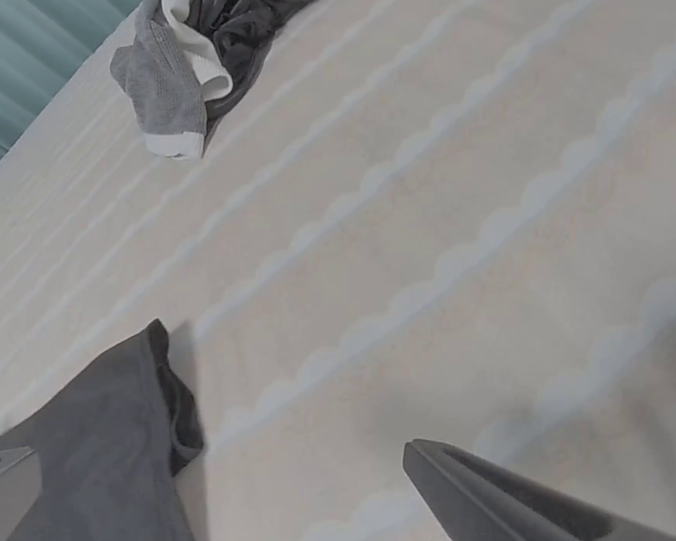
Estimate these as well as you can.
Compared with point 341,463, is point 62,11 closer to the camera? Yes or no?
No.
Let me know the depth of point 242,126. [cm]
Approx. 34.6 centimetres.
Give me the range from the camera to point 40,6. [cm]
Approx. 101.6 centimetres.
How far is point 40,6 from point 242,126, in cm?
Approx. 144.6 centimetres.
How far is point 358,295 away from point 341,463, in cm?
Approx. 8.5 centimetres.
